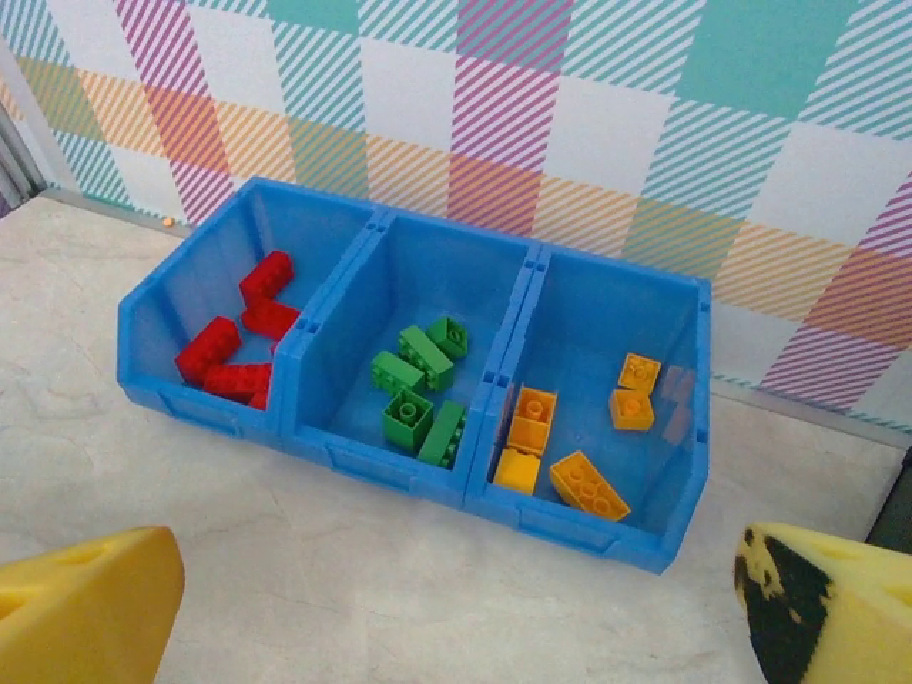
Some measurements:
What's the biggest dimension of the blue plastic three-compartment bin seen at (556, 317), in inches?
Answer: 17.9in.
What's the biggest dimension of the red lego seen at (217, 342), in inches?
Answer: 2.7in.
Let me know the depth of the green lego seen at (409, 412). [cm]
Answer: About 47.9cm.
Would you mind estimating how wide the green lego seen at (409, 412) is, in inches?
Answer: Around 1.6in across.
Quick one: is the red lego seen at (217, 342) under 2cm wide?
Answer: no
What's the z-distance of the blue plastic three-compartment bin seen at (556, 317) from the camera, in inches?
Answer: Approximately 21.9in.
